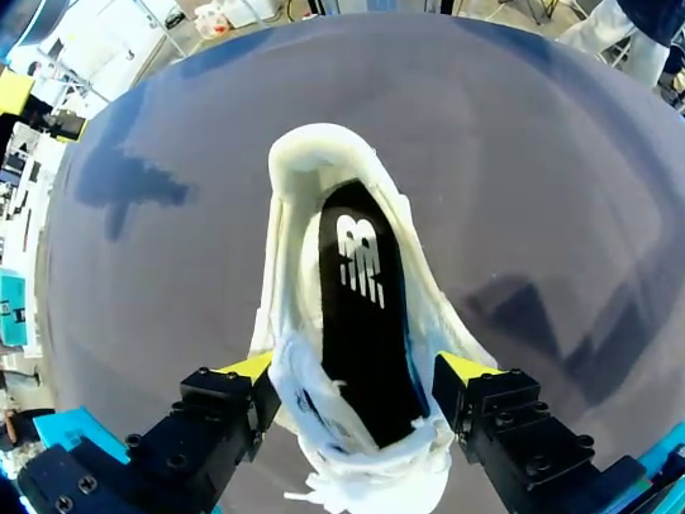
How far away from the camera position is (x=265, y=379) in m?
0.087

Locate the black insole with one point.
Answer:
(361,310)

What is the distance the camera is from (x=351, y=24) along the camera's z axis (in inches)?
9.92

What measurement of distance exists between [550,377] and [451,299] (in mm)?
126

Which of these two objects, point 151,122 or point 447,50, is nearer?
point 447,50

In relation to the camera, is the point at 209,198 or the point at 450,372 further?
the point at 209,198

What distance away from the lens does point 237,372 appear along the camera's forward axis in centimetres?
8.5

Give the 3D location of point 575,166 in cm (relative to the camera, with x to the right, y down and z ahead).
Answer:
(23.5, -9.2, 18.3)

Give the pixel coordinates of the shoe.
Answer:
[290,275]

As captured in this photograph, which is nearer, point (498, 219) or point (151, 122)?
point (498, 219)

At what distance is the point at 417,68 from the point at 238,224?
0.794ft

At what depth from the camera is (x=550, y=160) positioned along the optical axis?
19.0 cm

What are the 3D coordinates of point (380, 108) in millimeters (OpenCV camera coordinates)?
(34, -141, 225)

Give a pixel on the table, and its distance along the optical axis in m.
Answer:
[566,195], 0.183 m

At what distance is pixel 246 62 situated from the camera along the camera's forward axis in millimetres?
269

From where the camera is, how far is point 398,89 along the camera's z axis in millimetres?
225

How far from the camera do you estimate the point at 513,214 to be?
19.1 cm

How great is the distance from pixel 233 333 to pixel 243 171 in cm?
15.1

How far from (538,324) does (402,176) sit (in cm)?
17.3

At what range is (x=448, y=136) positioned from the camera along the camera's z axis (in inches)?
8.26
